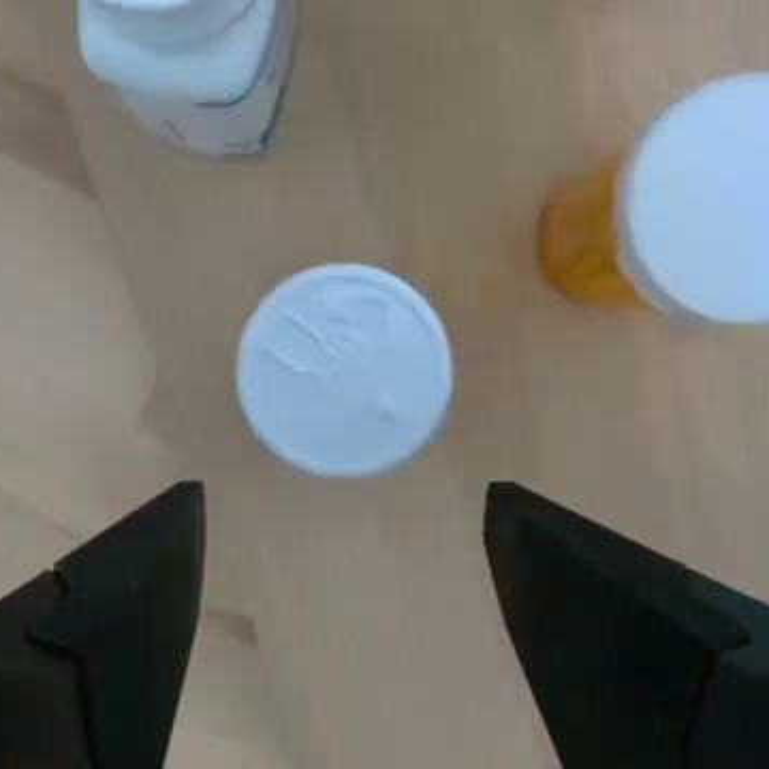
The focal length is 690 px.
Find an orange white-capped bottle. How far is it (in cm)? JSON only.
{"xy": [720, 208], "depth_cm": 12.5}
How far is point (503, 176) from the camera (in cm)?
19.0
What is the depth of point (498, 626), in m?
0.20
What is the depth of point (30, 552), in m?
0.26
